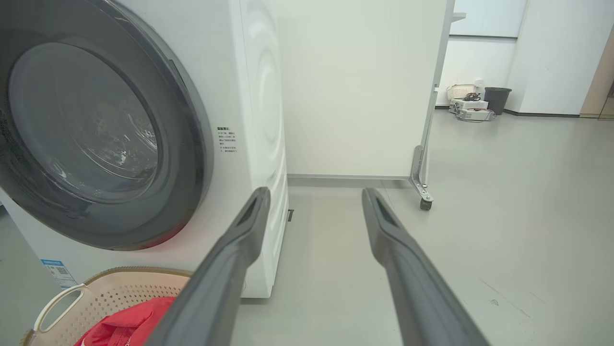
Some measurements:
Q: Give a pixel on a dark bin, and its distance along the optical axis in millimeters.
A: column 498, row 98, 3051 mm
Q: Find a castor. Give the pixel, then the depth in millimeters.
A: column 424, row 202, 968 mm
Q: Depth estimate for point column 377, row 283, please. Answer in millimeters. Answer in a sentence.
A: The camera is 665 mm from point column 377, row 283.
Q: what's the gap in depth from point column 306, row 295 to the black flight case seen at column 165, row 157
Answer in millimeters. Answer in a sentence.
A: I can't tell, because I don't see any black flight case.
